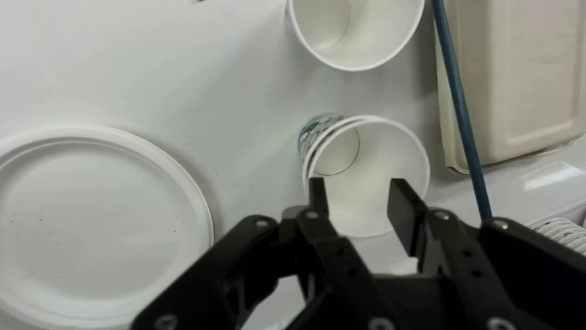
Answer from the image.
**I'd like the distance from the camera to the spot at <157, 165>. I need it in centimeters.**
31.4 cm

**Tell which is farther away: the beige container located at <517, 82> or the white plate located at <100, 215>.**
the white plate

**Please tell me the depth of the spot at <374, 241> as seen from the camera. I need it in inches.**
16.3 in

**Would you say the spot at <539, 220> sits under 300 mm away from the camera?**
no

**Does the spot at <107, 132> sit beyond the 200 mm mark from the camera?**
yes

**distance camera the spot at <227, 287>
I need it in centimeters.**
9.2 cm

